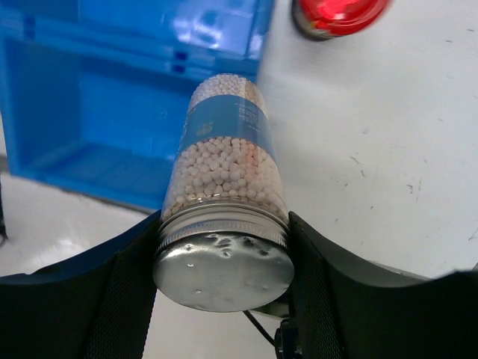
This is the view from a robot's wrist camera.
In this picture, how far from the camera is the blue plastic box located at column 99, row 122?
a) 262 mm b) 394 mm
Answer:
b)
